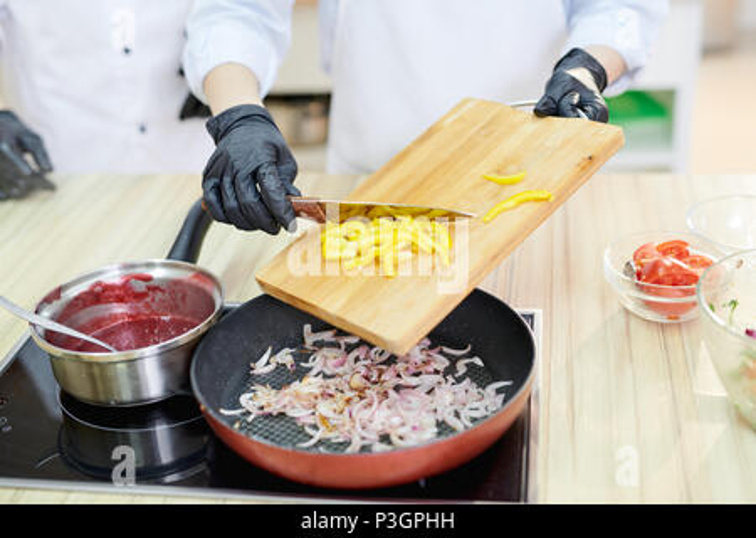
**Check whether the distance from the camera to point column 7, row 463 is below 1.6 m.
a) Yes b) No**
a)

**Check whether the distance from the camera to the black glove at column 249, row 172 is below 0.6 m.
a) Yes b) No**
b)

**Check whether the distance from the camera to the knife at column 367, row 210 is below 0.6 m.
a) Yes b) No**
b)

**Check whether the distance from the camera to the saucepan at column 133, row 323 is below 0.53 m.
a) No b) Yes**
a)

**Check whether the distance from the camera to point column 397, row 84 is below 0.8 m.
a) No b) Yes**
a)

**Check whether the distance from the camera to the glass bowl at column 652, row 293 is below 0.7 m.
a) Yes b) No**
b)

